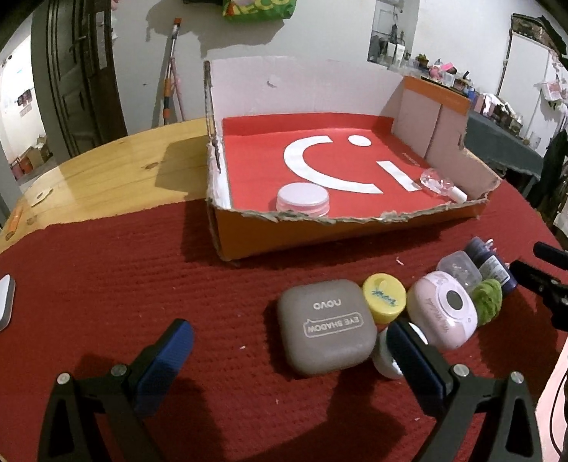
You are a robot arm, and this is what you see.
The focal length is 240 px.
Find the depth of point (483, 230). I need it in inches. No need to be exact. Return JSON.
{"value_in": 7}

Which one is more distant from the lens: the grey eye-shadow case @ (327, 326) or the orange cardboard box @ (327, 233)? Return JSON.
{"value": "orange cardboard box"}

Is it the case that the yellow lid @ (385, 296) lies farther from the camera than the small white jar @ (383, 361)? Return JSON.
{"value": true}

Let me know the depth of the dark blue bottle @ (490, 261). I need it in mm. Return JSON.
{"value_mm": 127}

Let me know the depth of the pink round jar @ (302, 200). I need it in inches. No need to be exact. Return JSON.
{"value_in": 6}

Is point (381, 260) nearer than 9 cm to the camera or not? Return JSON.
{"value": false}

